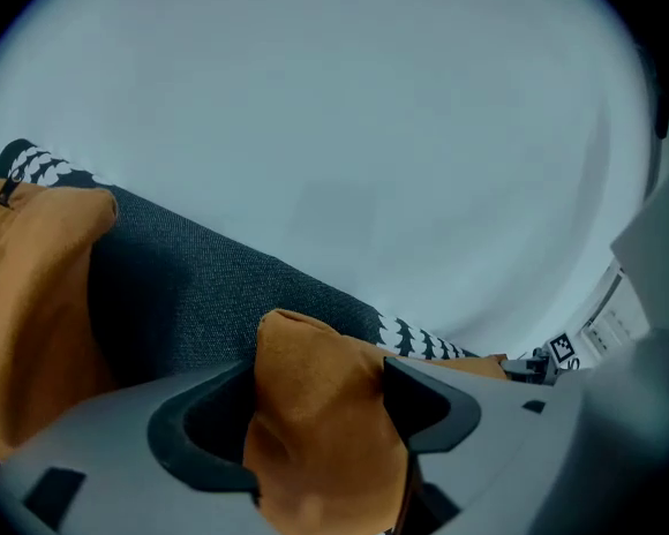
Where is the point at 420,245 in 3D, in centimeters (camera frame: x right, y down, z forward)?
(10.1, -2.7, 19.5)

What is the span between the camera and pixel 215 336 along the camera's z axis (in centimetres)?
12.0

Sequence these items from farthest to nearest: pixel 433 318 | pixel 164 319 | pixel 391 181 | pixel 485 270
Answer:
pixel 433 318, pixel 485 270, pixel 391 181, pixel 164 319

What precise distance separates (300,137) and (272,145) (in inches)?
0.93

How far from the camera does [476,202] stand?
171mm

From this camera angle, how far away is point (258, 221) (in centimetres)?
15.7

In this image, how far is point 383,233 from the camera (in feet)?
0.596

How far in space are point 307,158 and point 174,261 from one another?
5.36 inches

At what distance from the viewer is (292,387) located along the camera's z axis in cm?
7.2

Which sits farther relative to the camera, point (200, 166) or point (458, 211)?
point (458, 211)

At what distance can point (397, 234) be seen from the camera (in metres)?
0.184

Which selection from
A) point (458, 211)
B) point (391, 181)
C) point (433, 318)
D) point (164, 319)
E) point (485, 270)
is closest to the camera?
point (164, 319)

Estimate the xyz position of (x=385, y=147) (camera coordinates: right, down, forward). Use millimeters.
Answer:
(46, -105, 134)

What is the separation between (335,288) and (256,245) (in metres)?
0.100

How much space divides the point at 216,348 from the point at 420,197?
0.237m

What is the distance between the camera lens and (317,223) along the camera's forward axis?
167mm

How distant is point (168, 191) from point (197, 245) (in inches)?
2.84

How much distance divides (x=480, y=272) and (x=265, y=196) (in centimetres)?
31.6

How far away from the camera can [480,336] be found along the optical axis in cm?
38.0

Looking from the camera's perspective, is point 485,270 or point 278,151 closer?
point 278,151

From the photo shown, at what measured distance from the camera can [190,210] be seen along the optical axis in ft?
0.450

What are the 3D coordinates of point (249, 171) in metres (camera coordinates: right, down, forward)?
(-0.072, -0.084, 0.131)
